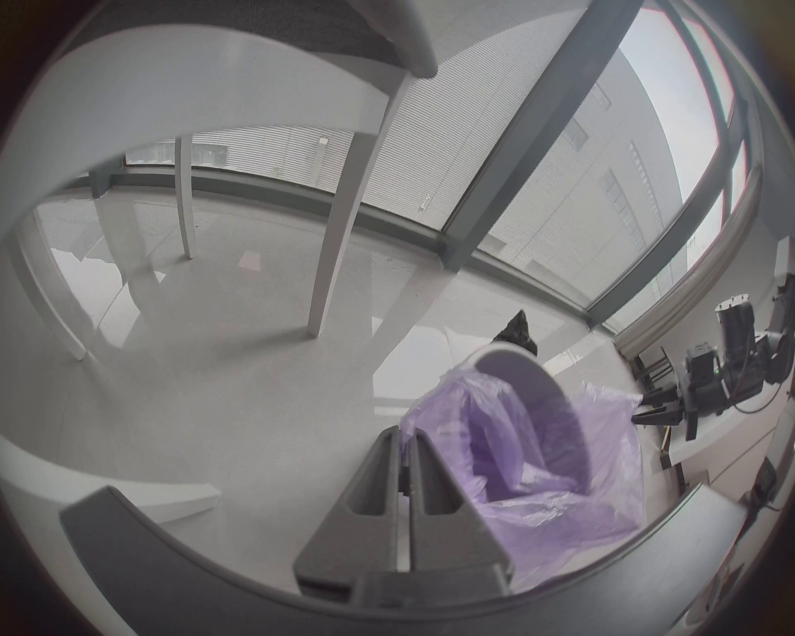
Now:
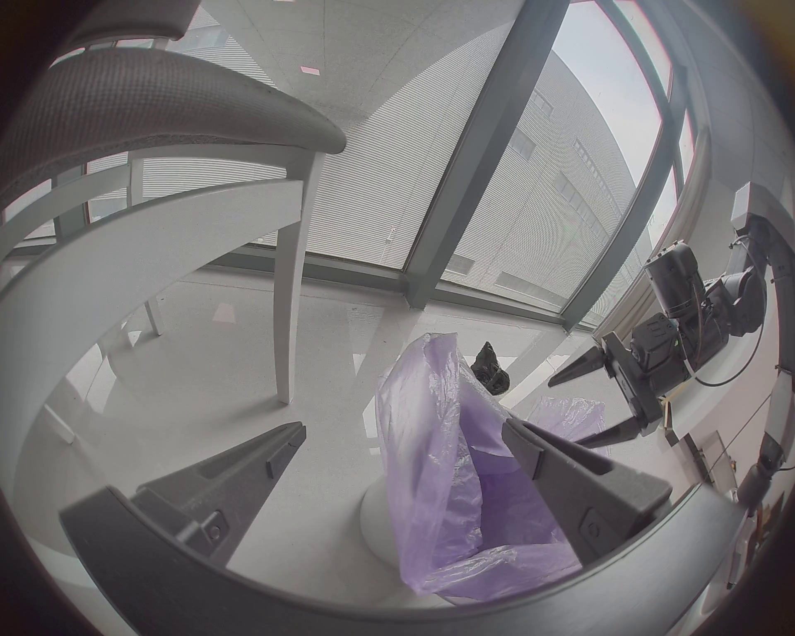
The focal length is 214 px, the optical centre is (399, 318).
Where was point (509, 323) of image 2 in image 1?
[536, 306]
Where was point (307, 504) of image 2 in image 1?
[322, 439]
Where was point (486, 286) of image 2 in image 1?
[518, 266]
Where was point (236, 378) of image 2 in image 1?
[266, 305]
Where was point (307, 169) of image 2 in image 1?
[395, 86]
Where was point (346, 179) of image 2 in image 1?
[399, 129]
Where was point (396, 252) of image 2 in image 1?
[434, 213]
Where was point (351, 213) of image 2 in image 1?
[399, 164]
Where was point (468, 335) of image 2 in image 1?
[498, 305]
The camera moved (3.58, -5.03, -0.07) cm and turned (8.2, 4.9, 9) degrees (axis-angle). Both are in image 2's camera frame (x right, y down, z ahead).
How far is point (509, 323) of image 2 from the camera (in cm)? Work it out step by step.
Same point in image 1: (536, 306)
Lens distortion: too large to triangulate
Depth ≈ 108.5 cm
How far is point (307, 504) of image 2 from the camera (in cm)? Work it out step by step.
Same point in image 1: (322, 439)
Lens distortion: too large to triangulate
Depth ≈ 25.8 cm
